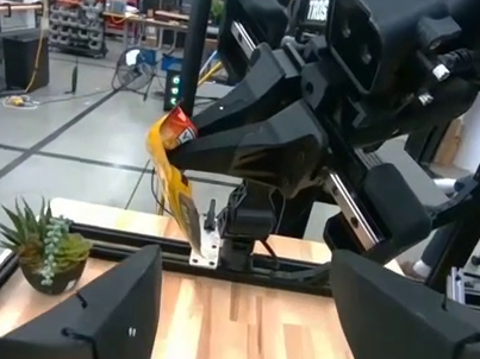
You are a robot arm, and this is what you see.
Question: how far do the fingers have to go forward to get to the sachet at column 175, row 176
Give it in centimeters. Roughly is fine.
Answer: 8 centimeters

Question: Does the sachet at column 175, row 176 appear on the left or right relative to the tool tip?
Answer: Left

